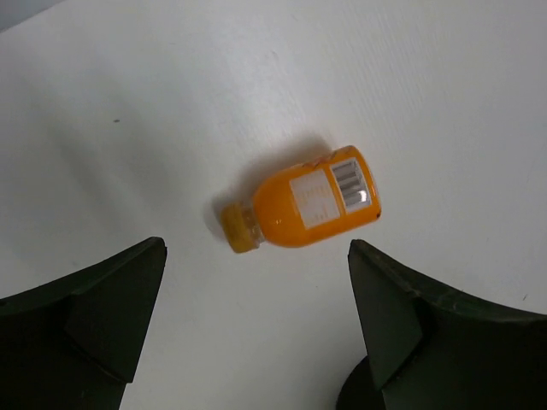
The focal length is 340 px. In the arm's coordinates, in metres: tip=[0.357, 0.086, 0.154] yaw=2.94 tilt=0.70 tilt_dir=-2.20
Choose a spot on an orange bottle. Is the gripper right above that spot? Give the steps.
Orange bottle: pixel (321, 198)
Spot straight below the gripper: (206, 186)
Offset right in the image ≈ 0.074 m
Offset up in the image ≈ -0.001 m
Image right, in the arm's axes = (cos(yaw), sin(yaw)) = (cos(2.94), sin(2.94)) = (-0.980, 0.200)
Image up, in the arm's axes = (-sin(yaw), cos(yaw)) = (-0.200, -0.980)
Move = offset right × image right + offset up × image up = 0.074 × (-0.980, 0.200) + (-0.001) × (-0.200, -0.980) = (-0.072, 0.016) m
Goal = tip + move = (0.357, 0.086) + (-0.072, 0.016) = (0.285, 0.102) m
Length of the move = √((-0.072)² + 0.016²) = 0.074 m
Lined up (within 0.02 m)? 0.074 ≥ 0.02, so no
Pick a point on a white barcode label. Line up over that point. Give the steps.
White barcode label: pixel (346, 171)
Spot straight below the gripper: (206, 186)
Offset right in the image ≈ 0.094 m
Offset up in the image ≈ 0.018 m
Image right, in the arm's axes = (cos(yaw), sin(yaw)) = (cos(2.94), sin(2.94)) = (-0.980, 0.200)
Image up, in the arm's axes = (-sin(yaw), cos(yaw)) = (-0.200, -0.980)
Move = offset right × image right + offset up × image up = 0.094 × (-0.980, 0.200) + 0.018 × (-0.200, -0.980) = (-0.096, 0.001) m
Goal = tip + move = (0.357, 0.086) + (-0.096, 0.001) = (0.261, 0.087) m
Length of the move = √((-0.096)² + 0.001²) = 0.096 m
Lined up to begin with (within 0.02 m)? 0.096 ≥ 0.02, so no
